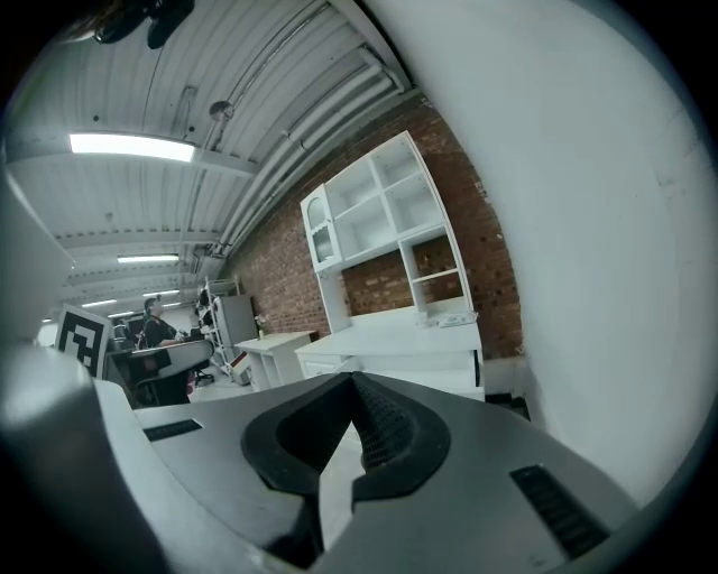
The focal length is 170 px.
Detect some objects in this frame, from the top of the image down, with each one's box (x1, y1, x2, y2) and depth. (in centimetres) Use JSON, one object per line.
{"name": "white desk", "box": [296, 321, 484, 400], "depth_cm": 60.8}
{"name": "white desk", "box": [236, 332, 313, 391], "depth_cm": 148.1}

